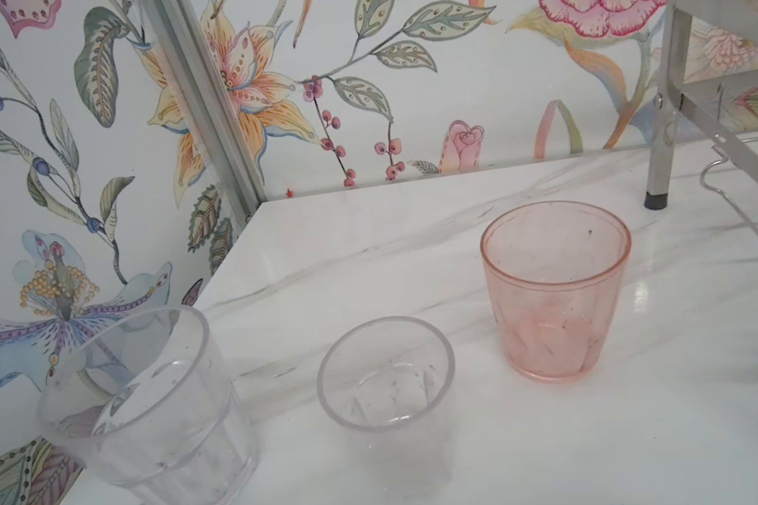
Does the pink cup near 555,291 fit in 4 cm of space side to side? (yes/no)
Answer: No
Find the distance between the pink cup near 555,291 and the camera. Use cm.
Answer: 21.3 cm
